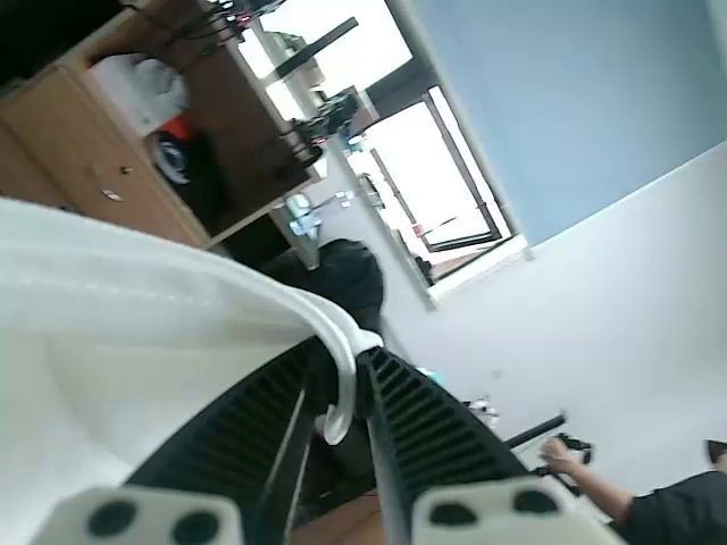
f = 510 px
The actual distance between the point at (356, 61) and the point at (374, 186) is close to 1.8 ft.
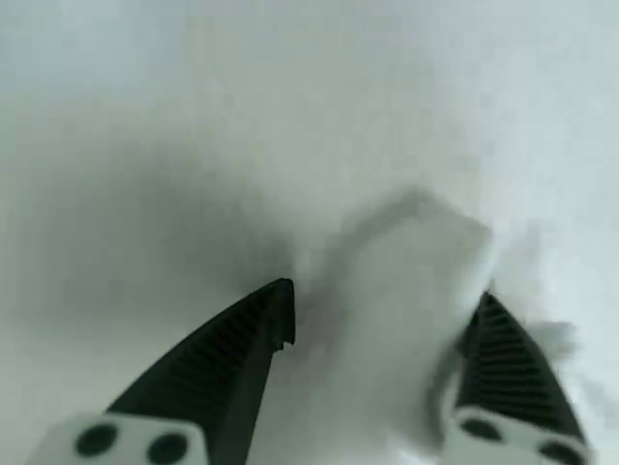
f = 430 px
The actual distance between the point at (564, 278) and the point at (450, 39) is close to 0.3 ft.
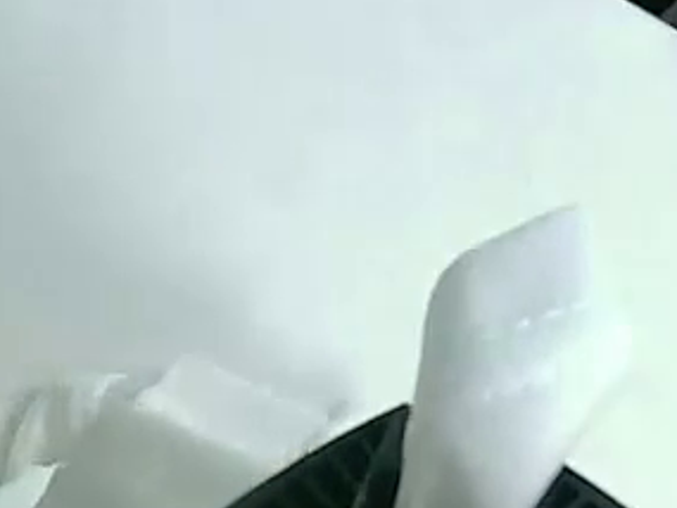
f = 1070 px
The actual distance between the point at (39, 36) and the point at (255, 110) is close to 0.2 ft.
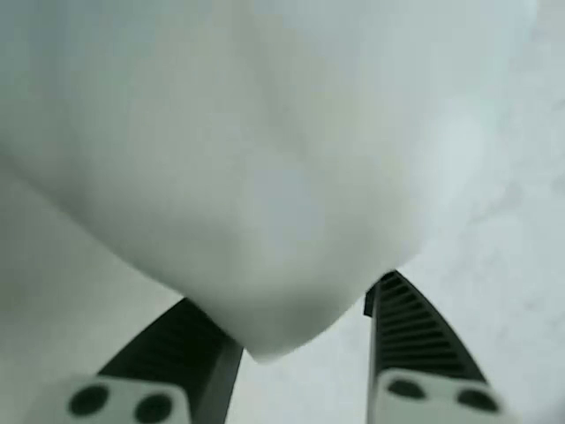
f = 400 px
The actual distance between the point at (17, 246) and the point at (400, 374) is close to 0.4 ft.
